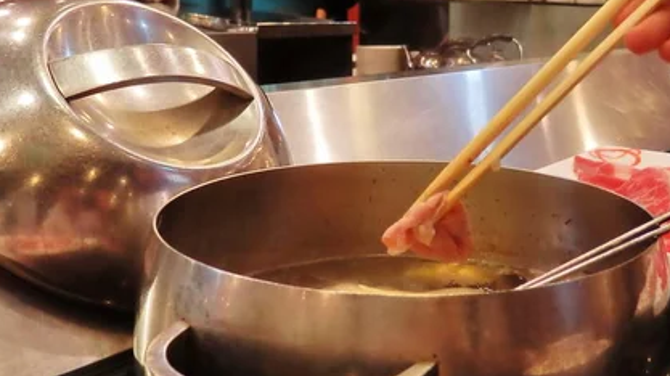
The estimated depth of the raw sliced meat near <431, 232> from the camera is 52.3 cm.
In this image, the depth of the wooden chopstick near <619, 32> is roughly 55.5 cm.
Taking depth into account, the wooden chopstick near <619, 32> and the raw sliced meat near <431, 232> are 11.5 cm apart.
The camera sees the metal pot rim at a depth of 41.0 cm.
As the crow flies, the spot at <637, 338> to the metal pot rim near <365, 294> is 9.7 cm.
The spot at <637, 338> has a depth from the camera of 44.8 cm.
The distance between the lens and the spot at <307, 232> is 57.8 cm.
